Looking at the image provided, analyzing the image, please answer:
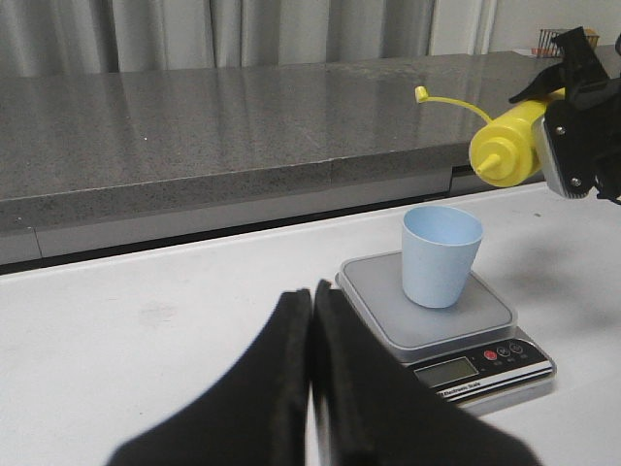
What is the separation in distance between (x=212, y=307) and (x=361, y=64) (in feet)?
2.889

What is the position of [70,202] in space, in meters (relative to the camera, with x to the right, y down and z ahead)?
(-0.281, -0.011, 0.560)

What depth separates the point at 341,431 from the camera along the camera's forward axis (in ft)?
0.219

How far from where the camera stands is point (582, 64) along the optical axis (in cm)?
42.1

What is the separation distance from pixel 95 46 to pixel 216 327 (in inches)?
31.40

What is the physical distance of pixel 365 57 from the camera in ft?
4.255

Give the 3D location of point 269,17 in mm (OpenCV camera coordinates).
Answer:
(-103, -473, 1169)

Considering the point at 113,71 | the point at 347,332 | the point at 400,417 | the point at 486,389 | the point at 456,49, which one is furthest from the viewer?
the point at 456,49

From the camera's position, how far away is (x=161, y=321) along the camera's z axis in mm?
506

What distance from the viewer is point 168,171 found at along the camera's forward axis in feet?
2.010

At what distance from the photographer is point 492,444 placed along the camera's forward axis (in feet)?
0.196

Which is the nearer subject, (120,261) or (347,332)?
(347,332)

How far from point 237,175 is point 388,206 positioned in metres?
0.258

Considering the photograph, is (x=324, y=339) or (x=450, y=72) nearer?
(x=324, y=339)

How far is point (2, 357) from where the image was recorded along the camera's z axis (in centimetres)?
45.8

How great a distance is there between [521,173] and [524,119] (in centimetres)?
4.8

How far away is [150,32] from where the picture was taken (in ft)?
3.555

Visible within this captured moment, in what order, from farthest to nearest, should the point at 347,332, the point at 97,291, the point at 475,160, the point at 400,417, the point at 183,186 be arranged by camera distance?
the point at 183,186 → the point at 97,291 → the point at 475,160 → the point at 347,332 → the point at 400,417

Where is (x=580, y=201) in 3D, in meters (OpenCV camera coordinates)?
(0.429, -0.016, 0.764)

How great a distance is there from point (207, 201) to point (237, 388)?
56.3 cm

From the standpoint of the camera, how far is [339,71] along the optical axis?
1142 millimetres

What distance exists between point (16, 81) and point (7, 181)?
1.759ft

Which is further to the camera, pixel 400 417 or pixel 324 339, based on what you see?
pixel 324 339
